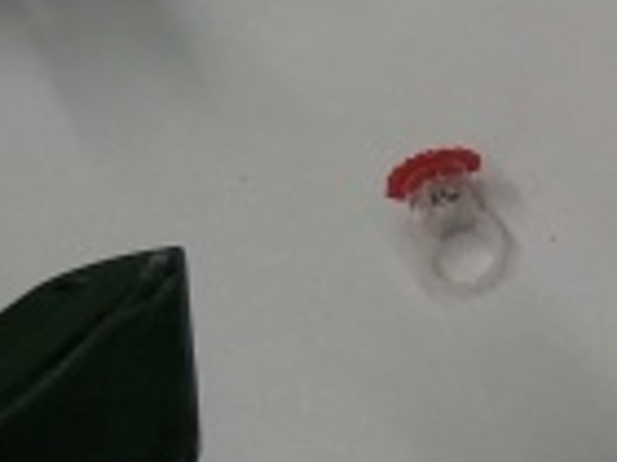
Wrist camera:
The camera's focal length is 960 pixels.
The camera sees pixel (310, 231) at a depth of 25 cm.
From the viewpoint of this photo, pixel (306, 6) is 31 cm away.
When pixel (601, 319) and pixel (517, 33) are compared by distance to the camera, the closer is pixel (601, 319).
